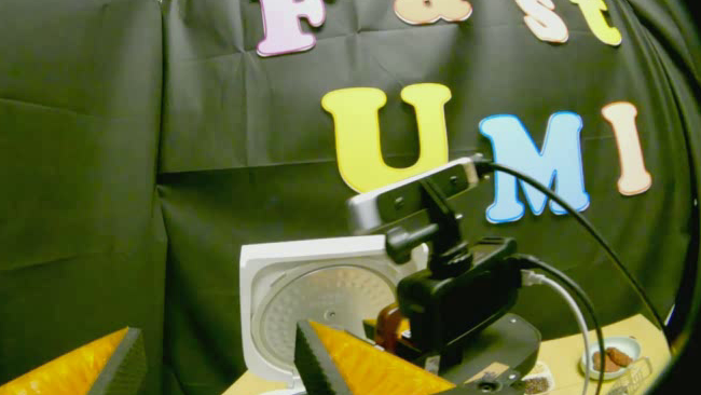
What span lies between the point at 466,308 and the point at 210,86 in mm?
1014

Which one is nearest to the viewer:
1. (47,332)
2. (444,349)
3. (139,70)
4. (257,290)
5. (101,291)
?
(444,349)

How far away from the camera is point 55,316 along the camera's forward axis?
51.5cm

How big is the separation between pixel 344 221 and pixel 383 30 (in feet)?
2.14

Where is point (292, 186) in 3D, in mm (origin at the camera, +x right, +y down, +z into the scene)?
(-158, -35, 933)

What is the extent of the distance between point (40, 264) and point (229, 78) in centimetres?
81.5

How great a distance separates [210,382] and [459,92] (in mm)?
1321

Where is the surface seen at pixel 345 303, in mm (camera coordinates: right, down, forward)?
(2, 162, 454)

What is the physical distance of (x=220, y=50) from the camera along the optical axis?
97.3 cm

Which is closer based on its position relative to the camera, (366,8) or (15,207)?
(15,207)

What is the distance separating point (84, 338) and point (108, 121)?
665mm

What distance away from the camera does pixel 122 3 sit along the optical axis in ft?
2.46

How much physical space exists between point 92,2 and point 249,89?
1.897 ft

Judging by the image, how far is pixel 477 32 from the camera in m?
0.92

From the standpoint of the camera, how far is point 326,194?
0.94 m

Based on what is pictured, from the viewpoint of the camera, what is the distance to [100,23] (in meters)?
0.67

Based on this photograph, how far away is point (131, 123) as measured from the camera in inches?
31.80

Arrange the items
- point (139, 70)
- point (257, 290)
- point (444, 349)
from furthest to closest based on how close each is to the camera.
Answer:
point (139, 70)
point (257, 290)
point (444, 349)

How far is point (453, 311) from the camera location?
0.706 ft

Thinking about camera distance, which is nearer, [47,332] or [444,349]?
[444,349]

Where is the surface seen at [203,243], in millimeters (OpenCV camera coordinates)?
(-418, 157, 923)

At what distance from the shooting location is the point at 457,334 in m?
0.22
